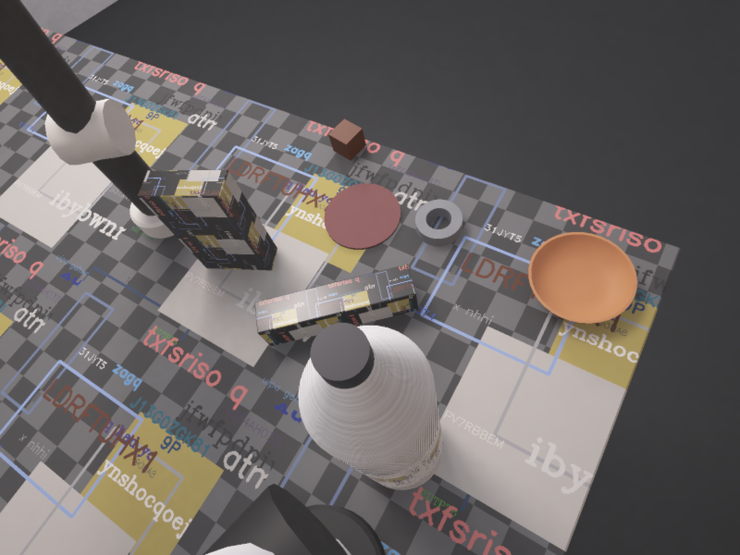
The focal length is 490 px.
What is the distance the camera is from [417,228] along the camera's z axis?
2.005 feet

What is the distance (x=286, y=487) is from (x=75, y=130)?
0.442 metres

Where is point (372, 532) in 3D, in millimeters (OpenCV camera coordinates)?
(2, 240, 461)

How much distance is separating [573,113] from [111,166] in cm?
148.8

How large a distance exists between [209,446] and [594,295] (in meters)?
0.464

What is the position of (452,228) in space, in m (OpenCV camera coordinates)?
(0.102, -0.060, 0.603)

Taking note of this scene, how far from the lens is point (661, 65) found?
165.4cm

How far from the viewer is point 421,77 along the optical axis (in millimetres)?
1803

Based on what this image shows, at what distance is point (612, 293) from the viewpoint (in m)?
0.547

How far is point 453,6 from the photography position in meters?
1.952

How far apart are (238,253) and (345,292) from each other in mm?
152

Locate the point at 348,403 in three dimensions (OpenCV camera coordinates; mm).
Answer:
(-12, 67, 262)

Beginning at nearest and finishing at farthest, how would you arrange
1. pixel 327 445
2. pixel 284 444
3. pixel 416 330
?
pixel 327 445 → pixel 284 444 → pixel 416 330

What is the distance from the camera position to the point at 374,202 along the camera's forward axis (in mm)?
658

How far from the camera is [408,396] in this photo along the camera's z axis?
281 mm

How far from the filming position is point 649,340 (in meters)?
1.252

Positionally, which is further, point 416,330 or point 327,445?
point 416,330

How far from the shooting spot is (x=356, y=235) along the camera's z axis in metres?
0.638

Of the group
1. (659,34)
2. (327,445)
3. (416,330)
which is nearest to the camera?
(327,445)

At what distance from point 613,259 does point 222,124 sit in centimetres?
59.9

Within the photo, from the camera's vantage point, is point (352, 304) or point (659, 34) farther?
point (659, 34)

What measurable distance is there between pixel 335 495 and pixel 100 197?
1.851ft
